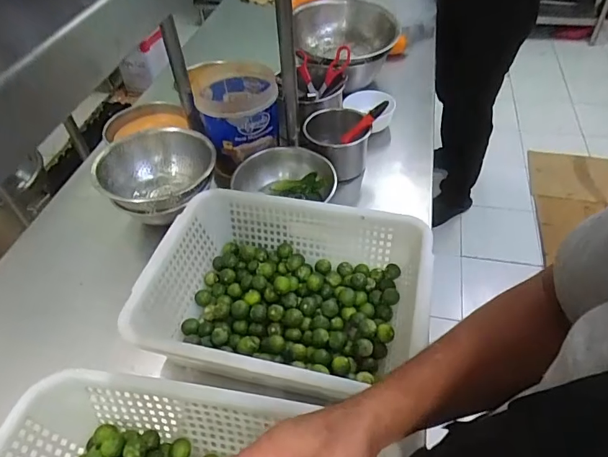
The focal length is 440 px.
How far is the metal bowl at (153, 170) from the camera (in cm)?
76.3
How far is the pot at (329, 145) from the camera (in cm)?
82.7
